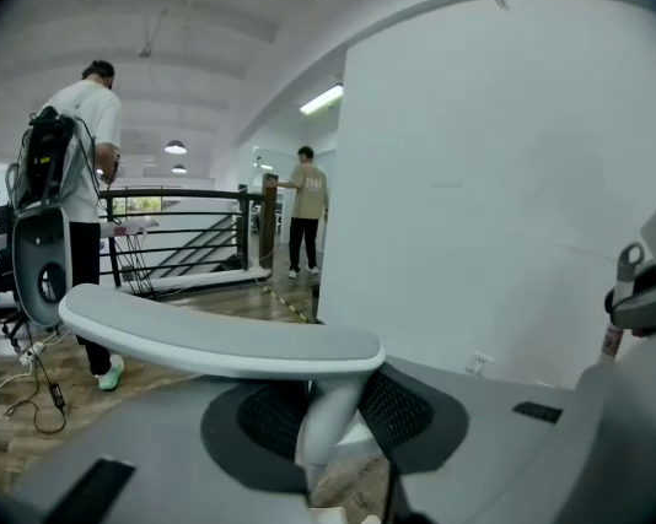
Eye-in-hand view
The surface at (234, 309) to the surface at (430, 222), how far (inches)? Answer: 61.1 in
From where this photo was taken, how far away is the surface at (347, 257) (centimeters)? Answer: 107.2 cm
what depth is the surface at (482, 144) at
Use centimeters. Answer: 49.4 cm
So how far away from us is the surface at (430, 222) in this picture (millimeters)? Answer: 696 mm
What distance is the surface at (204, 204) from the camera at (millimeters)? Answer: 1696 mm
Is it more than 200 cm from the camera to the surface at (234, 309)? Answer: no
